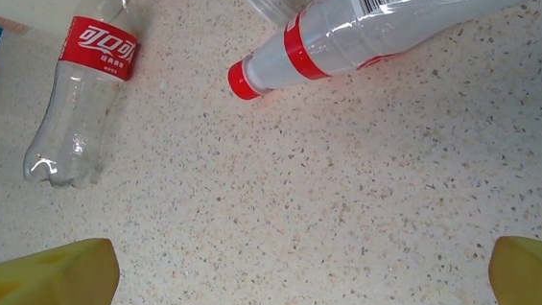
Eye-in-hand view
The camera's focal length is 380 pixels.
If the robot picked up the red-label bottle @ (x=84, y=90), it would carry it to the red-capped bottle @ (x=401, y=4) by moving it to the right in the frame.
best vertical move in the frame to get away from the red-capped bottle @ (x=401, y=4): down
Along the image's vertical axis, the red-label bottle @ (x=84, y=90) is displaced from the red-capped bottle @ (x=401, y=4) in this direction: down.
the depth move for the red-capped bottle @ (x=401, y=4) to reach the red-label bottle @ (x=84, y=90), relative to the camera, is farther
